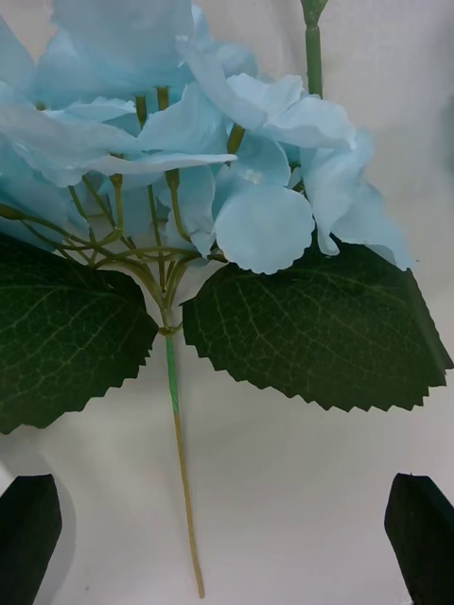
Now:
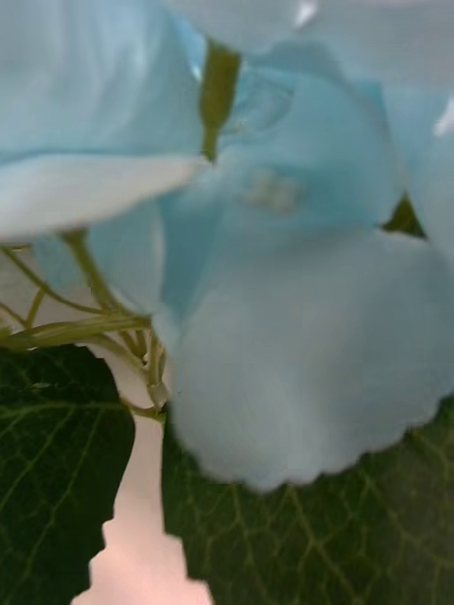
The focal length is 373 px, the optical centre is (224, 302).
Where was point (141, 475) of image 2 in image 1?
[141, 388]
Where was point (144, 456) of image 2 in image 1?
[145, 373]
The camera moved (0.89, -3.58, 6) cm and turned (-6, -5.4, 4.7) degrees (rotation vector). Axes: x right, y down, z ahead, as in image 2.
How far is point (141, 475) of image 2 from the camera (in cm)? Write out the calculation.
In image 1: (141, 388)
Lens distortion: small
Corrected for the turn = (141, 388) rotated by (6, 5.4, -4.7) degrees = (184, 352)
Disparity in y = 352 - 475 = -123 px
Pixels from centre = 352 - 302 = 50 px
Depth = (focal length × move down - pixels from centre × move ahead) / disparity = (373 × (-3.58) - 50 × 6) / (-123) = (-1335.34 - 300) / (-123) = -1635.34 / (-123) = 13.3 cm
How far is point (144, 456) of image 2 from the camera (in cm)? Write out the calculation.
In image 1: (145, 373)
Lens distortion: small
Corrected for the turn = (145, 373) rotated by (6, 5.4, -4.7) degrees = (186, 337)
Disparity in y = 337 - 456 = -119 px
Pixels from centre = 337 - 302 = 35 px
Depth = (focal length × move down - pixels from centre × move ahead) / disparity = (373 × (-3.58) - 35 × 6) / (-119) = (-1335.34 - 210) / (-119) = -1545.34 / (-119) = 13.0 cm
